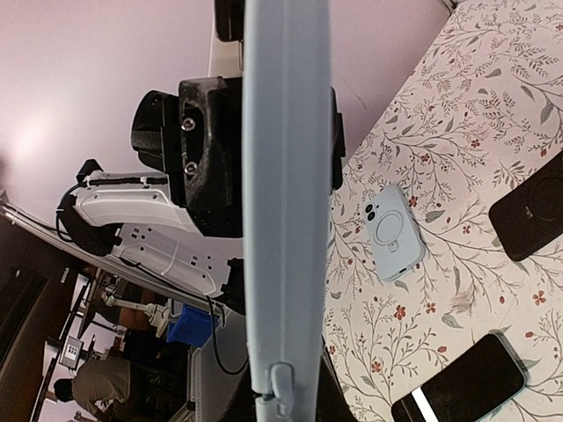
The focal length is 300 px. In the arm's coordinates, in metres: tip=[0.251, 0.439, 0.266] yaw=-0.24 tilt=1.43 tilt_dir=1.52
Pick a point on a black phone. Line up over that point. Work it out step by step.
Black phone: pixel (484, 378)
Where the gripper would land: (506, 390)
Offset right in the picture ≈ -0.018 m
Offset up in the picture ≈ 0.021 m
Picture right, in the arm's axes = (cos(yaw), sin(yaw)) = (cos(-0.24), sin(-0.24)) = (0.971, -0.238)
Picture up, in the arm's axes = (-sin(yaw), cos(yaw)) = (0.238, 0.971)
Move = offset right × picture right + offset up × picture up = -0.018 × (0.971, -0.238) + 0.021 × (0.238, 0.971) = (-0.012, 0.025) m
New position = tip + move = (0.251, 0.439) + (-0.012, 0.025) = (0.239, 0.464) m
Length of the move = √((-0.012)² + 0.025²) = 0.028 m
Lined up to begin with (within 0.02 m)? 0.028 ≥ 0.02, so no
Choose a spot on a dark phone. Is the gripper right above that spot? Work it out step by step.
Dark phone: pixel (526, 219)
Where the gripper would land: (506, 390)
Offset right in the picture ≈ 0.099 m
Offset up in the picture ≈ 0.138 m
Picture right, in the arm's axes = (cos(yaw), sin(yaw)) = (cos(-0.24), sin(-0.24)) = (0.971, -0.238)
Picture up, in the arm's axes = (-sin(yaw), cos(yaw)) = (0.238, 0.971)
Move = offset right × picture right + offset up × picture up = 0.099 × (0.971, -0.238) + 0.138 × (0.238, 0.971) = (0.129, 0.110) m
New position = tip + move = (0.251, 0.439) + (0.129, 0.110) = (0.380, 0.549) m
Length of the move = √(0.129² + 0.110²) = 0.170 m
Lined up (within 0.02 m)? 0.170 ≥ 0.02, so no
